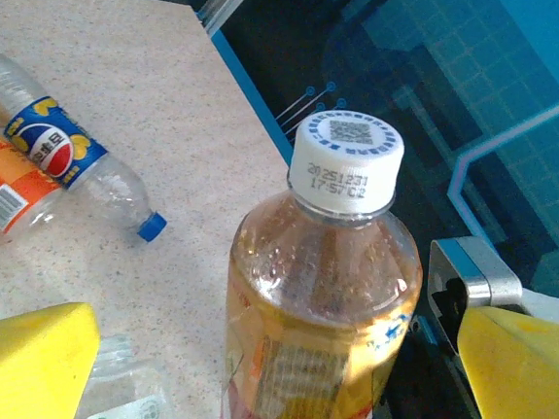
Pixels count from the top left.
### For the white cap at (347, 160) to have a larger x coordinate than the Pepsi bottle at (59, 152), which way must the x-axis increase across the image: left or right?
right

### Is there more horizontal room between the Pepsi bottle at (59, 152) and the right edge of the photo than between it and the left edge?
yes

### Suppose a sound pulse were emitted from the camera. Which would it hit sooner, the white cap at (347, 160) or the Pepsi bottle at (59, 152)?
the white cap

